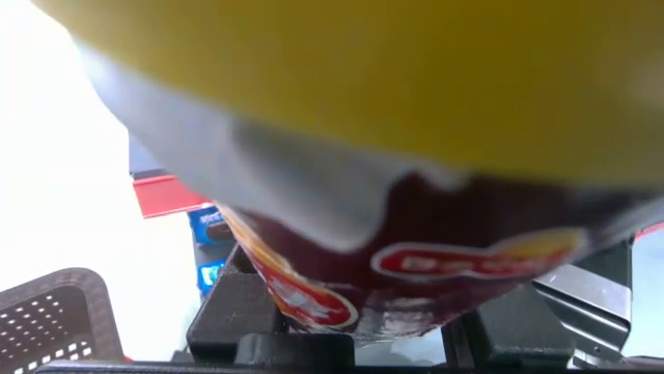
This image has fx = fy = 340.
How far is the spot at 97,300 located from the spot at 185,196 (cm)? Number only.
11.9
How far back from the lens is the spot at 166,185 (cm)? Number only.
32.1
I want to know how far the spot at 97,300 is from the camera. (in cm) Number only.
30.2
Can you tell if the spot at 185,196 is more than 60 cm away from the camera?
no
